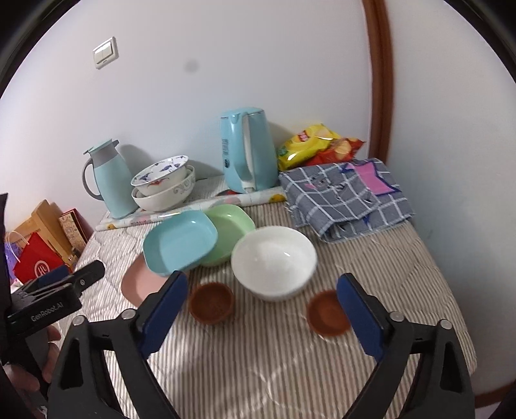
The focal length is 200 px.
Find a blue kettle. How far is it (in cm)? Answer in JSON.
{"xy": [248, 146], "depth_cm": 39.0}
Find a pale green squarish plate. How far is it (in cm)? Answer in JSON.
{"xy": [232, 223], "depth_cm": 43.2}
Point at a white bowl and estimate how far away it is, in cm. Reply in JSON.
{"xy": [274, 259], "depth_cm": 32.6}
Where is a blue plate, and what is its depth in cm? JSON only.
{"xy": [176, 245], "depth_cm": 36.0}
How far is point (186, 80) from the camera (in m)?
0.42
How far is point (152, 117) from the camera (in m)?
0.47
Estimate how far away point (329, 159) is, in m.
0.46
